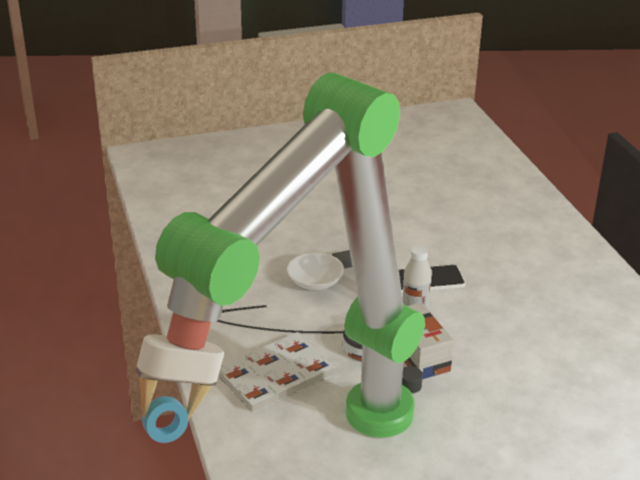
**Give the depth of the bottle near x=417, y=278 relative to the camera. Tell me briefly.**
6.5ft or so.

**Tell me the distance from the camera to the bowl near x=315, y=270. Answer in a sentence.**
The depth is 7.1ft.

**Let me know the depth of pixel x=354, y=260. Answer in a sentence.**
It's about 5.2ft away.

**From where this photo was taken, how far away is the cylinder near x=412, y=378? Tell me briefly.**
About 6.1ft.

**How far does the bowl near x=315, y=270 sit from the bottle near x=417, y=278? Answer in a sentence.**
It comes to 0.9ft.

**i need the depth for pixel x=290, y=374
Tell me briefly.**
Approximately 6.2ft.

**Roughly how far is pixel x=354, y=260 from the cylinder near x=412, y=378 in the actual scene? Tell me briefly.**
About 1.2ft.

**Work out which of pixel x=380, y=417 and pixel x=155, y=479 is closer to the camera. Tell me briefly.**
Closer: pixel x=380, y=417

